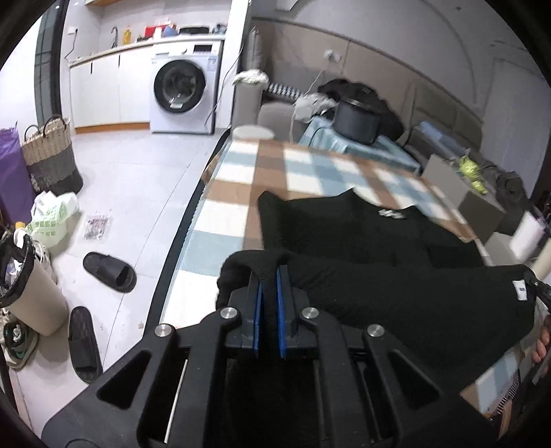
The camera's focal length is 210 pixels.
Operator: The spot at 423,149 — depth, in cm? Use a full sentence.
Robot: Looking through the camera, the spot at 423,149 is about 218.5 centimeters away.
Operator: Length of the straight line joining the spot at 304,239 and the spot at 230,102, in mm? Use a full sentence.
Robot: The distance separating the spot at 304,239 and the spot at 230,102 is roughly 2101 millimeters.
